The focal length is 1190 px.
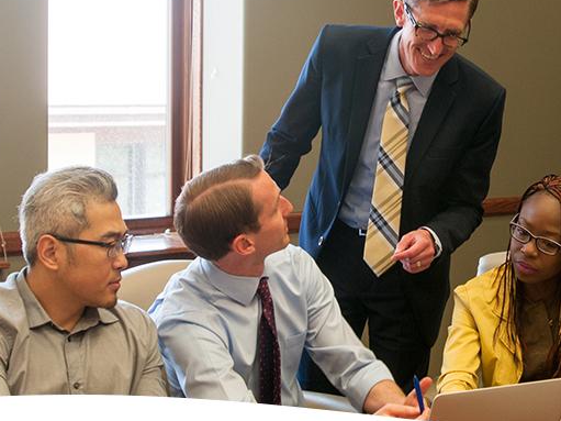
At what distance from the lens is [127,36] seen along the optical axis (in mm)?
3907

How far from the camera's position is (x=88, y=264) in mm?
2054

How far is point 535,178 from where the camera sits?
475 centimetres

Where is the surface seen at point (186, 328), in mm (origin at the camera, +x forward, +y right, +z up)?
(2154, -168, -210)

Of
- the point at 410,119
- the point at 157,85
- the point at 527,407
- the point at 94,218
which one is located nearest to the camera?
the point at 527,407

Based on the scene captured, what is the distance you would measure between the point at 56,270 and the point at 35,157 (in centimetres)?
156

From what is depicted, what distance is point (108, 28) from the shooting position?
152 inches

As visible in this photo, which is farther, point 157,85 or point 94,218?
point 157,85

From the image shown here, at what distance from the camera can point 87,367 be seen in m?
2.06

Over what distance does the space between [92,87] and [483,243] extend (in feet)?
5.41

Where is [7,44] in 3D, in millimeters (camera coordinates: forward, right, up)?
(3456, -772, 471)

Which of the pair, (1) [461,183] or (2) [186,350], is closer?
(2) [186,350]

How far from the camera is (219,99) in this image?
156 inches

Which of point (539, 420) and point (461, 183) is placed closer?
point (539, 420)

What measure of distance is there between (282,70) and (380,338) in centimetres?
139

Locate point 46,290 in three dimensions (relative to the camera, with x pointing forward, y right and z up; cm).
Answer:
(205, -39, -14)

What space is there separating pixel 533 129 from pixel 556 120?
0.46ft

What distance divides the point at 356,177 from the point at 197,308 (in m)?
0.72

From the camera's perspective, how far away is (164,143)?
159 inches

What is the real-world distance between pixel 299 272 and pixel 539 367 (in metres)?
0.55

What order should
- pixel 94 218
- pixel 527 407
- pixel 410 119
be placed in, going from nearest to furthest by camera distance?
pixel 527 407 < pixel 94 218 < pixel 410 119

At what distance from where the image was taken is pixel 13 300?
202 cm

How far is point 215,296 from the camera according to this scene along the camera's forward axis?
222cm
